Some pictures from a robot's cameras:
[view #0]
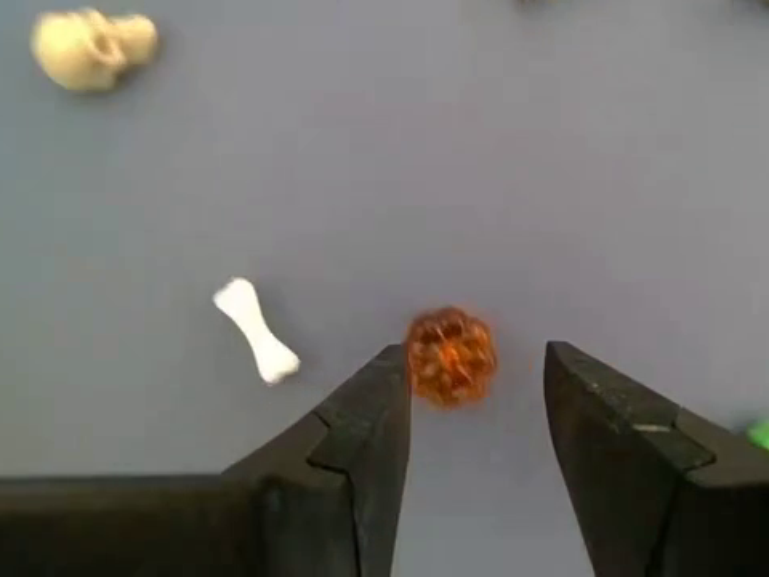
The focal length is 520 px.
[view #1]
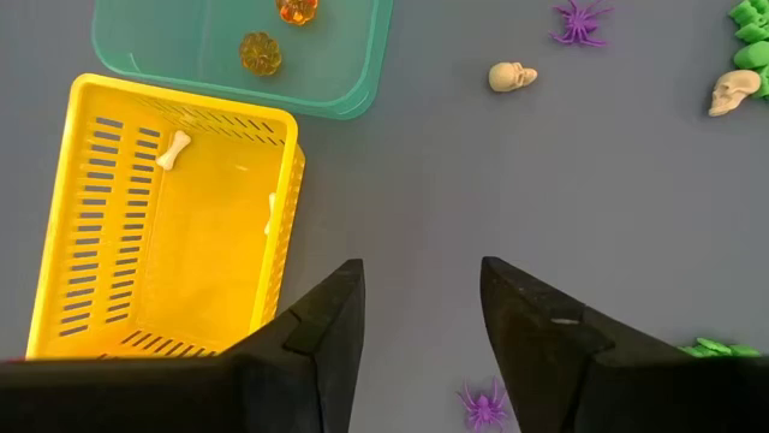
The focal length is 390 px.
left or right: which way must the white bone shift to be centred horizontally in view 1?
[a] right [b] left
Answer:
a
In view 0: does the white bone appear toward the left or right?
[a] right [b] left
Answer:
b
